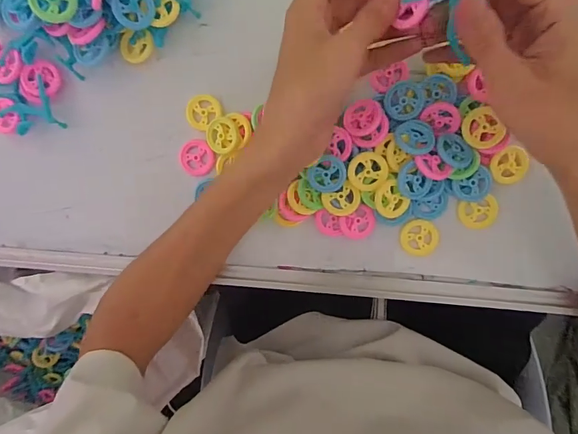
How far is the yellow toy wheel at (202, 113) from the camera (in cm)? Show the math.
Edge pixels: (189, 124), (217, 98)
Physical size ≈ 3.1 cm
Size in pixels = √((217 − 189)² + (124 − 98)²) = 38 px
Focal length ≈ 400 px
Depth = focal length × physical size / size in pixels = 400 × 3.1 / 38 = 32.6 cm
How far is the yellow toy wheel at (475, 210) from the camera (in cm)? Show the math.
Edge pixels: (456, 211), (498, 211)
Physical size ≈ 3.3 cm
Size in pixels = 498 − 456 = 42 px
Depth = focal length × physical size / size in pixels = 400 × 3.3 / 42 = 31.4 cm
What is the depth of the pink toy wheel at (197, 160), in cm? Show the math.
Edge pixels: (197, 139), (197, 176)
Physical size ≈ 3.2 cm
Size in pixels = 176 − 139 = 37 px
Depth = focal length × physical size / size in pixels = 400 × 3.2 / 37 = 34.6 cm
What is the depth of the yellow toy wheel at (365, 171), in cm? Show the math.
Edge pixels: (347, 171), (389, 171)
Physical size ≈ 3.2 cm
Size in pixels = 389 − 347 = 42 px
Depth = focal length × physical size / size in pixels = 400 × 3.2 / 42 = 30.5 cm
